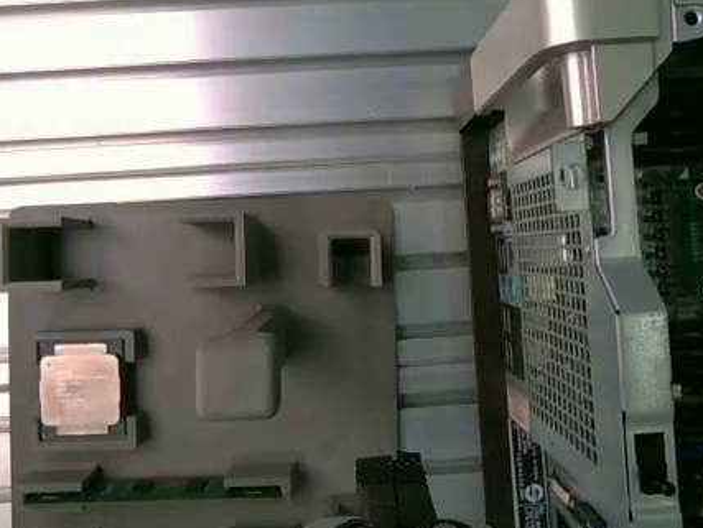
**Question:** What is the distance between the camera and the point at (165, 244)? Give it in m. Number only.
**Answer:** 0.371

**Question:** What is the distance between the camera and the point at (84, 469)? Give it in m. Number only.
**Answer:** 0.370

**Question:** What is the distance between the camera and the point at (22, 247)? Give it in m. Number only.
**Answer:** 0.344

**Question:** What is the distance between the camera and the point at (499, 416)? Give it in m. Number only.
**Answer:** 0.365

**Question:** What is the distance between the camera and the point at (196, 278)? Give it in m. Number only.
**Answer:** 0.337

**Question:** What is the distance between the camera and the point at (307, 459)? Give it in m. Number only.
**Answer:** 0.375

